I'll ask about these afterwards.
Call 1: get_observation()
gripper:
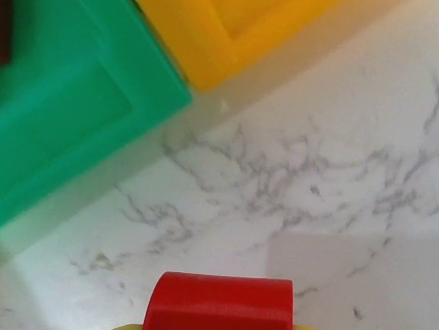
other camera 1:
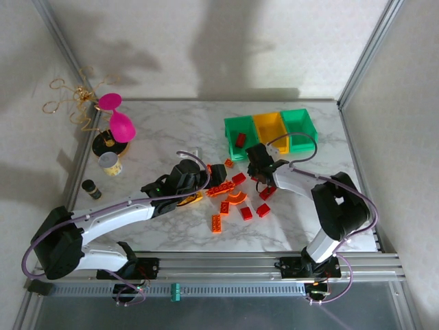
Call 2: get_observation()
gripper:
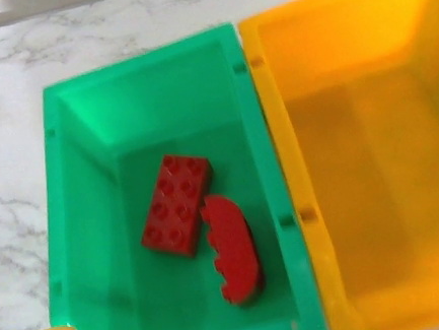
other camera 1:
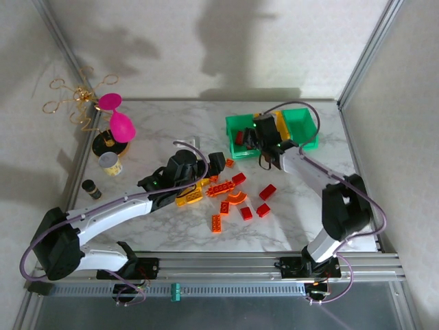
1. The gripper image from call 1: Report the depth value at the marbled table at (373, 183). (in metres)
Looks like 0.129 metres.
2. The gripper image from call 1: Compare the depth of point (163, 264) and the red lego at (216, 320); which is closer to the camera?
The red lego at (216, 320) is nearer the lens.
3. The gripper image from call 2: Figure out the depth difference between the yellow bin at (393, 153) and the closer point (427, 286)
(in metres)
Close to 0.078 metres.
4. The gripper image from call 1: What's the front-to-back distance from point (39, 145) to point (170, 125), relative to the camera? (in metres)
By about 0.029 metres.
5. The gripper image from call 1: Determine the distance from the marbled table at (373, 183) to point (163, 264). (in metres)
Looks like 0.076 metres.
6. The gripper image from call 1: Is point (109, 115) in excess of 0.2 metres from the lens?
no
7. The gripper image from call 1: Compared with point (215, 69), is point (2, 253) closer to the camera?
no
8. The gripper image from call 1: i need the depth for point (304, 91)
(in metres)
Its depth is about 0.140 metres.
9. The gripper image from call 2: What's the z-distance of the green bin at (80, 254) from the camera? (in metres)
I'd say 0.201 metres.
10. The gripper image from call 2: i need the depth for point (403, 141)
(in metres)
I'd estimate 0.257 metres.
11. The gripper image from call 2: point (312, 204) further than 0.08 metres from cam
yes
